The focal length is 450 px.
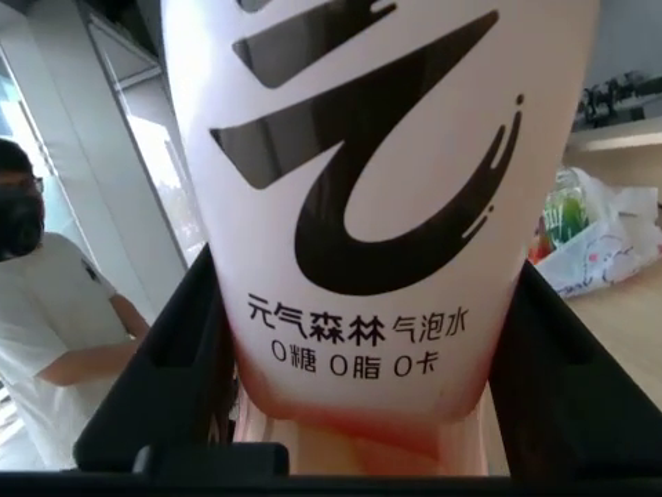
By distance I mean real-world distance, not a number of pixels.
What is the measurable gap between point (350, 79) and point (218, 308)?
55mm

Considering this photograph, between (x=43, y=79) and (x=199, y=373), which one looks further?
(x=43, y=79)

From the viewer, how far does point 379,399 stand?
0.273 feet

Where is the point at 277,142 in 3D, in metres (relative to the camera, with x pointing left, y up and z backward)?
(0.007, 0.014, -0.062)

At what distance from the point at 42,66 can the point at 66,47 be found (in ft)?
0.636

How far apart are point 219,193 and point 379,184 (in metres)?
0.025

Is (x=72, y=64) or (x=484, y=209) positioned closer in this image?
(x=484, y=209)

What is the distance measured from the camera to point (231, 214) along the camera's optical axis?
0.233 ft

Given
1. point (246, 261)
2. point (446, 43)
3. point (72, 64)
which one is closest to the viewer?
point (446, 43)

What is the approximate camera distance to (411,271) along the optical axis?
70 mm

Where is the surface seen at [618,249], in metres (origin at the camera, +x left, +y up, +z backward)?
(-0.402, -0.001, -0.636)

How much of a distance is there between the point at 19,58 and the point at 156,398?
3476 millimetres

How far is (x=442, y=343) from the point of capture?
0.258 feet

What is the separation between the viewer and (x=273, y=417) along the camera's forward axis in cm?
9.2

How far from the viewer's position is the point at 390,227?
6.6 centimetres

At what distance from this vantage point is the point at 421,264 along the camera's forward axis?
69 millimetres

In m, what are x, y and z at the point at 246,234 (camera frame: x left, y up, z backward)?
(0.013, 0.002, -0.071)

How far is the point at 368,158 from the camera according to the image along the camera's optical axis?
0.061 meters

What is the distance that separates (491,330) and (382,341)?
0.023m

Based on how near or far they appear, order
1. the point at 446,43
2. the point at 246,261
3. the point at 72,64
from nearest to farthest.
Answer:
the point at 446,43 < the point at 246,261 < the point at 72,64

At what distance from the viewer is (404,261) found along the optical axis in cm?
6.9

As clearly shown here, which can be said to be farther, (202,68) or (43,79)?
(43,79)

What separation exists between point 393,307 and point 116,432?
4.6 cm
